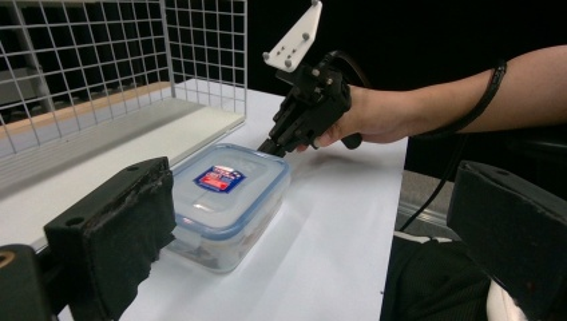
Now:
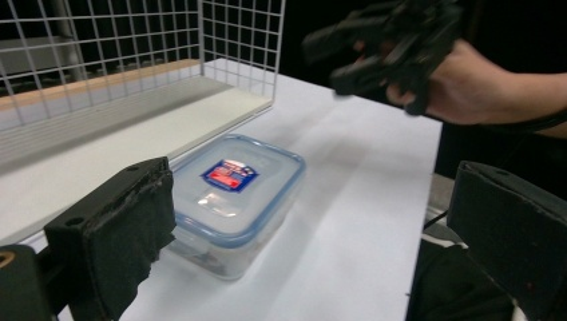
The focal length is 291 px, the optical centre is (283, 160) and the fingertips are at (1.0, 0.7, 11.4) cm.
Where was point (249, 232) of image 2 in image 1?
[236, 225]
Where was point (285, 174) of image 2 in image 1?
[270, 176]
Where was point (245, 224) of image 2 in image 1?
[233, 219]
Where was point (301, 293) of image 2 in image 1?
[289, 284]
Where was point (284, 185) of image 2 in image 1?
[269, 185]
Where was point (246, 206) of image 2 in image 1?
[234, 204]
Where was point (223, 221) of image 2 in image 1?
[213, 218]
